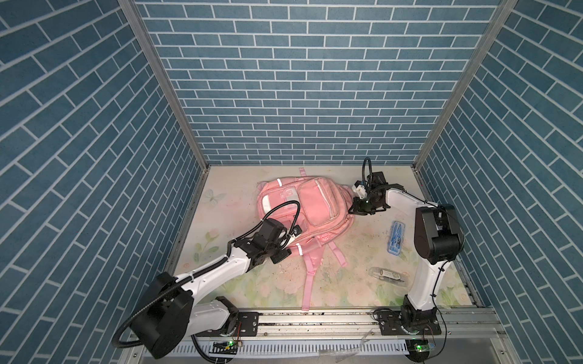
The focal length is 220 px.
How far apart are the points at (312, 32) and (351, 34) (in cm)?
13.5
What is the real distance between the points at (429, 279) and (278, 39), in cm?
89.9
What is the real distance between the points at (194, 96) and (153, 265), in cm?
70.3
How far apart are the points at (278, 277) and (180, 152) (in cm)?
72.2
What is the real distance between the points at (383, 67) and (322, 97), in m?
0.26
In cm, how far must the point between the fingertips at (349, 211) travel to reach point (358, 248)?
16.0
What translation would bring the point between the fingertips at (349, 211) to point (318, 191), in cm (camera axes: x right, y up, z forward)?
-14.0, 8.8, -0.1
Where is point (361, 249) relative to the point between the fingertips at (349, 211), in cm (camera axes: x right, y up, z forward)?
3.5, -15.0, -6.0
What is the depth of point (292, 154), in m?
1.22
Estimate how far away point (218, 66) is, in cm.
86.6
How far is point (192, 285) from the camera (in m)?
0.45
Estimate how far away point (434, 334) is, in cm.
73.2
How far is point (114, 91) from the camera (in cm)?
67.1
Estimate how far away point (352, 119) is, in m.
1.05
